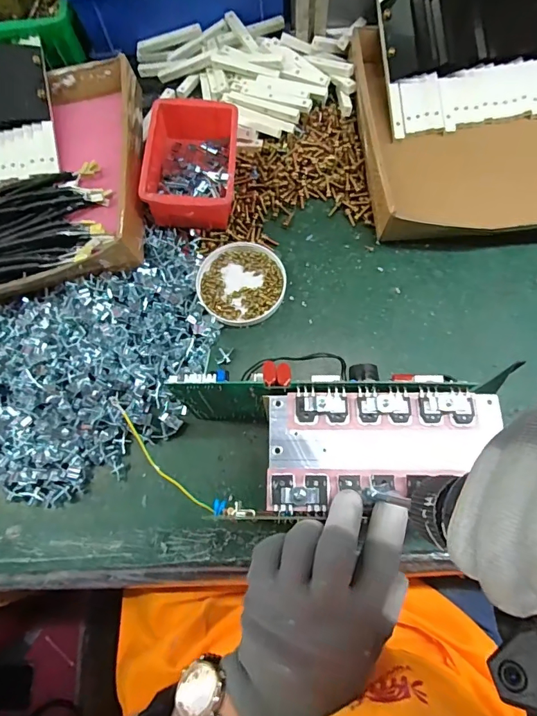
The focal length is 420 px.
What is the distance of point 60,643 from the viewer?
2.461 feet

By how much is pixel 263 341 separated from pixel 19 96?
1.418 feet

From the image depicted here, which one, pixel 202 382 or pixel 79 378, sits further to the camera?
pixel 79 378

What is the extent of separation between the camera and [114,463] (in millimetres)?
425

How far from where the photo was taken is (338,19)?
606 mm

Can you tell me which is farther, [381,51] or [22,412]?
[381,51]

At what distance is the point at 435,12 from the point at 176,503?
65.8 centimetres

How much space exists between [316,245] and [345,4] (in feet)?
1.257

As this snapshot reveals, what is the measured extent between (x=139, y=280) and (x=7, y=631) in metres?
0.648

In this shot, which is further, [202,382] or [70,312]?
[70,312]

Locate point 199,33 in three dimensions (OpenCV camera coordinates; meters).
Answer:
(-0.098, -0.459, 0.593)

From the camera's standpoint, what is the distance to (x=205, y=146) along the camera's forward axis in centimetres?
52.4

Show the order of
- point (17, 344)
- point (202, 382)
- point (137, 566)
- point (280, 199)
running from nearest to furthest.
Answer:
point (202, 382) < point (137, 566) < point (17, 344) < point (280, 199)

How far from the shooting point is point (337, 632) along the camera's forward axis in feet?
0.796

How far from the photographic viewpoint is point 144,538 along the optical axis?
40.2 centimetres

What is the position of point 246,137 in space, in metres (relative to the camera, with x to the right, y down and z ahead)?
(-0.028, -0.278, 0.530)

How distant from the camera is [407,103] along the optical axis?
52.8 cm

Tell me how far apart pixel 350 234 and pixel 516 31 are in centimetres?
34.9

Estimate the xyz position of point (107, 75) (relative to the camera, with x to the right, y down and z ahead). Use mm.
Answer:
(-213, -374, 554)

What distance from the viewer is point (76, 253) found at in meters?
0.446

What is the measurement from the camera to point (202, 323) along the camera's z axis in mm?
463

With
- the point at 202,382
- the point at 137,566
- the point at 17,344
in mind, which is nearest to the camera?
the point at 202,382

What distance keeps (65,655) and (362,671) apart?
733 mm
